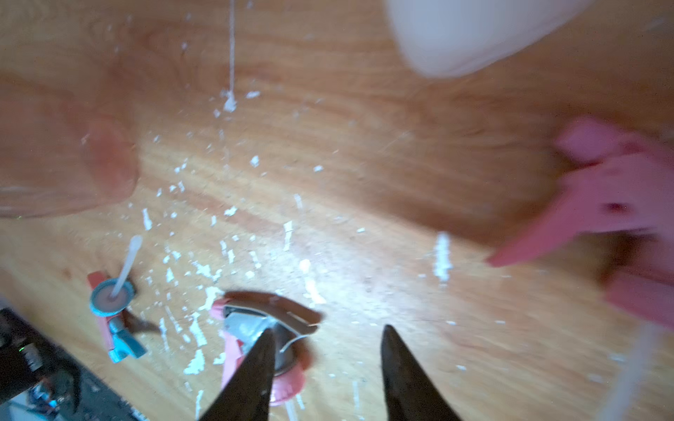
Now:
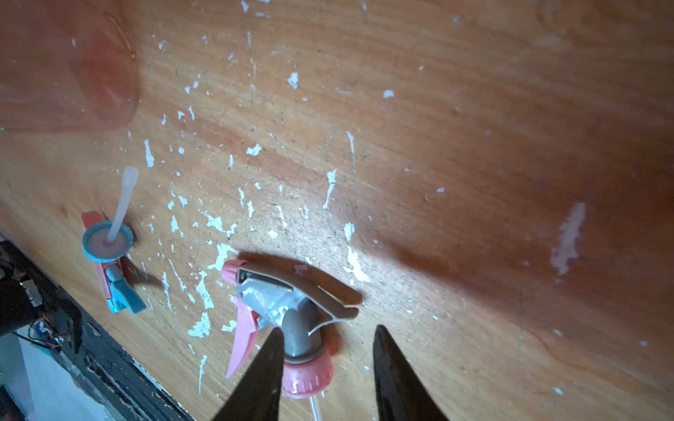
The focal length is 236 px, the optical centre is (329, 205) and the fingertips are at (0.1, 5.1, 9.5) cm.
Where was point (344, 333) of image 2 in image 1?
[311, 348]
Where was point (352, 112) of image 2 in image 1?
[296, 181]
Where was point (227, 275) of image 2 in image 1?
[215, 312]
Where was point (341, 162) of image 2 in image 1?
[293, 216]
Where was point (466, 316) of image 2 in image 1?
[393, 320]
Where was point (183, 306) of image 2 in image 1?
[179, 347]
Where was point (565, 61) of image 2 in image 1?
[415, 146]
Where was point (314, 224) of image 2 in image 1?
[280, 263]
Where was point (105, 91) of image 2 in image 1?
[111, 173]
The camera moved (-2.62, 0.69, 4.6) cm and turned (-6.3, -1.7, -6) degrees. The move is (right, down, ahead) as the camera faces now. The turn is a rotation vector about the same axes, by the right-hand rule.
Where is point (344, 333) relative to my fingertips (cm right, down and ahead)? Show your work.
In image 1: (311, 348)
Lens distortion: small
With the camera's turn undone = (311, 348) rotated by (6.3, 1.7, 6) degrees = (306, 312)
Disparity in x = 306 − 344 = -38 px
Pixels from centre = 306 − 329 = -23 px
Depth = (focal length × move right − pixels from centre × move ahead) / disparity = (236 × (-2.62) − (-23) × 4.6) / (-38) = (-618.32 − (-105.8)) / (-38) = -512.52 / (-38) = 13.5 cm
Right of the camera ≈ 0.9 cm
Down from the camera ≈ 6.8 cm
Offset = (right, down, depth) − fingertips = (0.9, 6.8, 13.5) − (0.1, 5.1, 9.5) = (0.8, 1.7, 4.0) cm
Would the fingertips close on that exact spot? no
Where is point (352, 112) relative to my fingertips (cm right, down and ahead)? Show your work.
In image 1: (296, 181)
Lens distortion: small
With the camera's turn undone = (296, 181) rotated by (6.3, 1.7, 6) degrees = (307, 152)
Disparity in x = 307 − 352 = -45 px
Pixels from centre = 307 − 329 = -22 px
Depth = (focal length × move right − pixels from centre × move ahead) / disparity = (236 × (-2.62) − (-22) × 4.6) / (-45) = (-618.32 − (-101.2)) / (-45) = -517.12 / (-45) = 11.5 cm
Right of the camera ≈ 1.1 cm
Down from the camera ≈ -4.2 cm
Offset = (right, down, depth) − fingertips = (1.1, -4.2, 11.5) − (0.1, 5.1, 9.5) = (1.0, -9.3, 2.0) cm
Would the fingertips close on that exact spot? no
